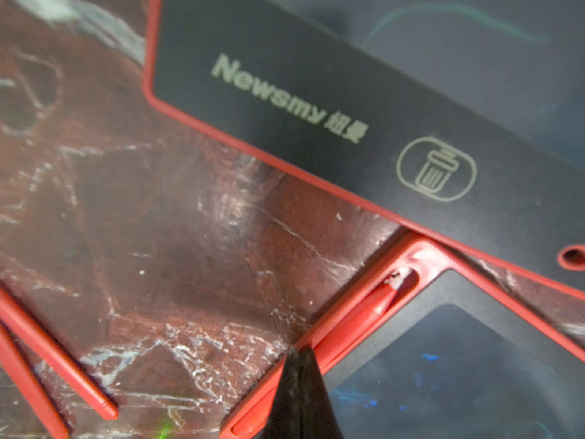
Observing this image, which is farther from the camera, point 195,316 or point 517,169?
point 195,316

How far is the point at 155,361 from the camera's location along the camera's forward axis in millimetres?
112

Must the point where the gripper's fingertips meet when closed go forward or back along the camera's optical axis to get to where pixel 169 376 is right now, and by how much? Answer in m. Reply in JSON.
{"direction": "forward", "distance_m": 0.021}

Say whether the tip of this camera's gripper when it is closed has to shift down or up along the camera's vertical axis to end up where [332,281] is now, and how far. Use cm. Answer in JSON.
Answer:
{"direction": "up", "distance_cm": 3.0}

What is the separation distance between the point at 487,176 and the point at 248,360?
0.348 ft

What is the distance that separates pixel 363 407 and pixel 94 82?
0.474 feet

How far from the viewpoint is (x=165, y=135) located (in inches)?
2.62

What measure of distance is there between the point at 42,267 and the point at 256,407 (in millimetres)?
103

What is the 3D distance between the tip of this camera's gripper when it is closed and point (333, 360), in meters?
0.013

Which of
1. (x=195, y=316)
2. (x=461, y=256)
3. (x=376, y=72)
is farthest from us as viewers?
(x=195, y=316)

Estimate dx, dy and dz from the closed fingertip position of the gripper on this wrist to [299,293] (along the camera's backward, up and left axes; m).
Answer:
(0.008, 0.025, 0.001)

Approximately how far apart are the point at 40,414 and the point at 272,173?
0.180m

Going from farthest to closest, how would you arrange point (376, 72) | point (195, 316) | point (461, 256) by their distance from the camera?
point (195, 316) → point (461, 256) → point (376, 72)

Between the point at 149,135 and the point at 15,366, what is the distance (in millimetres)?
132

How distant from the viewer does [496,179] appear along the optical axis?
60mm

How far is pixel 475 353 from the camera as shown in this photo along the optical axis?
0.090 m

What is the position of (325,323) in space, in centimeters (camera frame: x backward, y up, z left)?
(-9.0, -3.5, -1.2)

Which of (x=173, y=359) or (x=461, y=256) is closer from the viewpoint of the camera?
(x=461, y=256)

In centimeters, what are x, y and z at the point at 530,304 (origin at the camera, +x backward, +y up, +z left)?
(-8.2, -2.7, -8.2)

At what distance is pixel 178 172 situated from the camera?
7.1 cm

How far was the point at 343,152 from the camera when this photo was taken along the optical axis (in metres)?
0.060

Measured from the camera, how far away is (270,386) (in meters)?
0.110

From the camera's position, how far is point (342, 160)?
61mm

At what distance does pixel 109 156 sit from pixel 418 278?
0.098 meters

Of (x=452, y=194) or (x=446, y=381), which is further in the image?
(x=446, y=381)

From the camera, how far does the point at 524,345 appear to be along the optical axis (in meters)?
0.087

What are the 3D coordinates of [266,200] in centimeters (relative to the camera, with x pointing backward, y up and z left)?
(-7.3, 0.5, 0.7)
